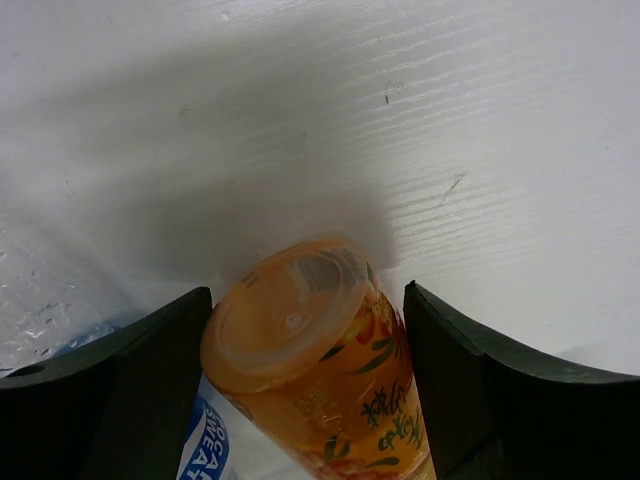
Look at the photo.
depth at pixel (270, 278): 0.140 m
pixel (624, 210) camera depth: 0.156 m
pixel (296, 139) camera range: 0.134 m
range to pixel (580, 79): 0.130 m
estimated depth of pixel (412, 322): 0.133 m
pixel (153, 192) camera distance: 0.140 m
